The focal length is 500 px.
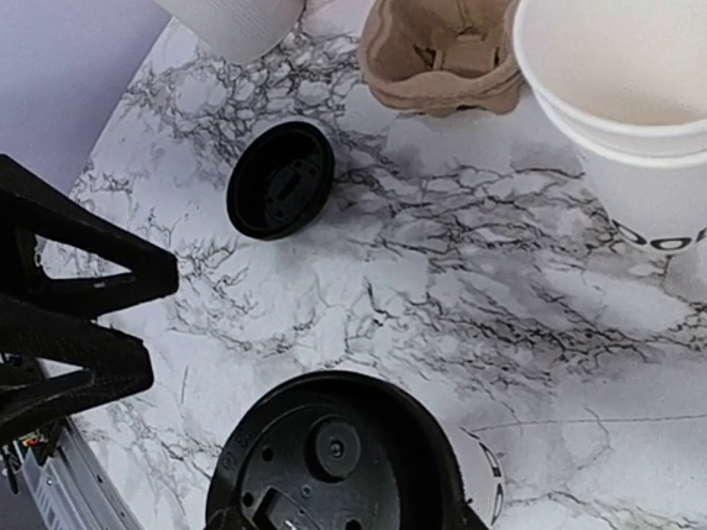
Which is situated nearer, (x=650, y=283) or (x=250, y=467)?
(x=250, y=467)

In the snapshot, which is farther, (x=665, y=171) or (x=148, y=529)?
(x=148, y=529)

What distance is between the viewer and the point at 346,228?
0.324 metres

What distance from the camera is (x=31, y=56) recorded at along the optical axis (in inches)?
21.71

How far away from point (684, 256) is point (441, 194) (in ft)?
0.468

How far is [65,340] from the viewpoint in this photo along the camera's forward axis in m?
0.104

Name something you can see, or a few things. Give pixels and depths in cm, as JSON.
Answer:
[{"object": "moulded cardboard cup carrier", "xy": [446, 19], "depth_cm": 29.8}, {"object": "loose flat black lid", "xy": [281, 181], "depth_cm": 36.3}]

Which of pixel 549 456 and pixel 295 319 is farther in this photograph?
pixel 295 319

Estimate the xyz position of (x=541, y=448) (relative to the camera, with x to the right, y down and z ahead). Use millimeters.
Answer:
(89, 86, 215)

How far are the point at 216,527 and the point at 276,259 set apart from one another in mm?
276

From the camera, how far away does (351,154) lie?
34.5cm

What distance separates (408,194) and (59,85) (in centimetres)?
57.1

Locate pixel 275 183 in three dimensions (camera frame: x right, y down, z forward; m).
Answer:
(-0.057, -0.060, 0.366)

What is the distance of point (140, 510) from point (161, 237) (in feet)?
0.795

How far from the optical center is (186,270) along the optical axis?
0.404 m

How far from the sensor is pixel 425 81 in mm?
253

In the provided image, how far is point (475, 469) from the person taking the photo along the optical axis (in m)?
0.228

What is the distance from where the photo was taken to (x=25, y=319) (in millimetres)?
100
